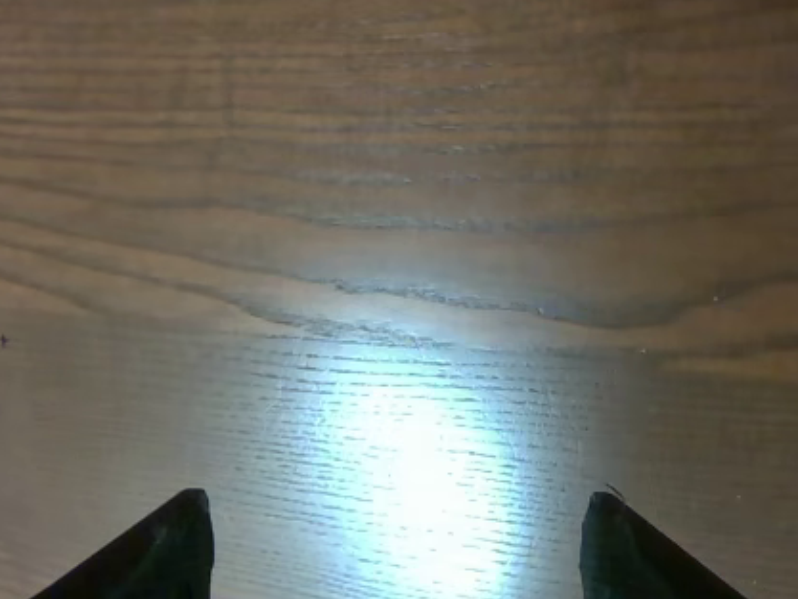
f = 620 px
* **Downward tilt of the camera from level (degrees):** 68°
